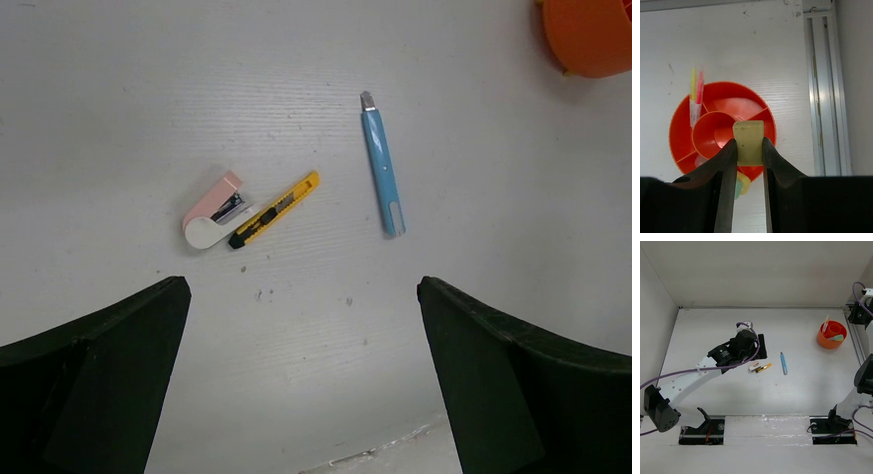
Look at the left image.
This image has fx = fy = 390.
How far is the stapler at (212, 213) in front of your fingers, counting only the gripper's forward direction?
13.1 centimetres
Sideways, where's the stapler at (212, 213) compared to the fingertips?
7.8 centimetres left
